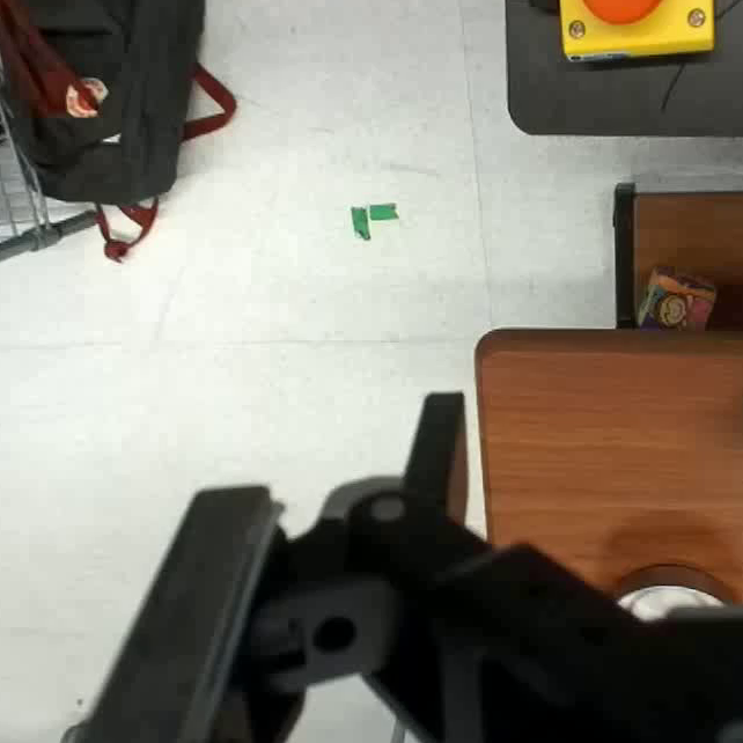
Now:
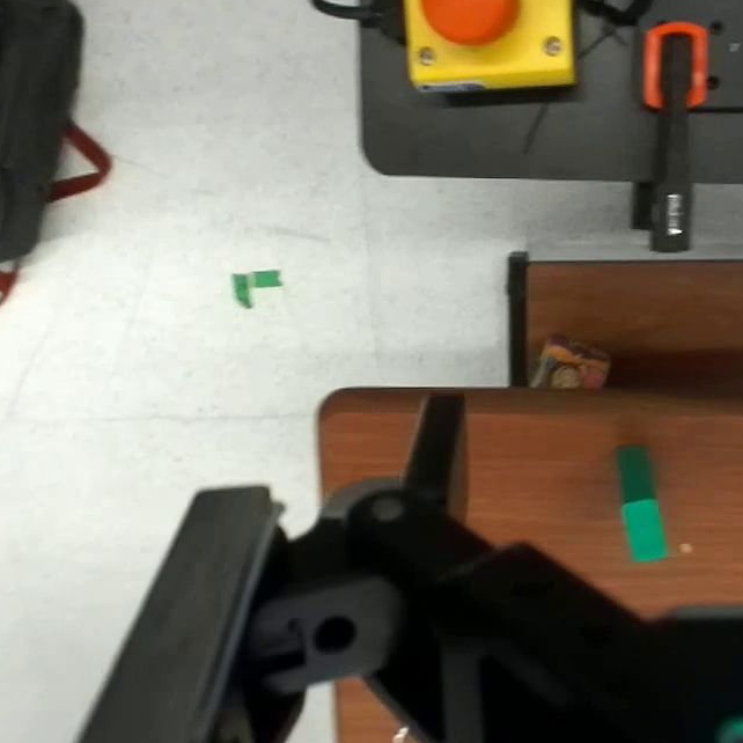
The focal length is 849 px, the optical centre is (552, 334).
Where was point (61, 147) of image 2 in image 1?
[191, 89]
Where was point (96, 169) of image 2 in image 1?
[223, 110]
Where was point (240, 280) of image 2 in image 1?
[358, 213]
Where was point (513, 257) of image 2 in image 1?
[619, 189]
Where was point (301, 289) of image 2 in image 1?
[415, 222]
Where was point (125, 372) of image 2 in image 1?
[256, 300]
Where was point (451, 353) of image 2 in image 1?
[560, 282]
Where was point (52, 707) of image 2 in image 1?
hidden
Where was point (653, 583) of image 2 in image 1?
out of view
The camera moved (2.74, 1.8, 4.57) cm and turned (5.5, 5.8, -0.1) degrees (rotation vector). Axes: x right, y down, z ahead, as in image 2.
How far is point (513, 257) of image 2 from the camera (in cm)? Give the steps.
Same point in image 1: (619, 189)
Lens distortion: small
With the camera's turn undone = (619, 189) rotated by (-5.5, -5.8, 0.1) degrees = (533, 272)
Parallax in x = 533 - 513 = 20 px
Pixels from centre = 533 - 552 = -19 px
Depth = (focal length * move right - pixels from centre * move ahead) / parallax = (849 * 2.74 - (-19) * 4.57) / 20 = (2326.26 - (-86.83)) / 20 = 2413.09 / 20 = 120.7 cm
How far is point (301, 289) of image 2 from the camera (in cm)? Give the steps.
Same point in image 1: (415, 222)
Lens distortion: small
With the camera's turn undone = (415, 222) rotated by (-5.5, -5.8, 0.1) degrees = (327, 302)
Parallax in x = 327 - 301 = 26 px
Pixels from centre = 327 - 552 = -225 px
Depth = (focal length * move right - pixels from centre * move ahead) / parallax = (849 * 2.74 - (-225) * 4.57) / 26 = (2326.26 - (-1028.25)) / 26 = 3354.51 / 26 = 129.0 cm
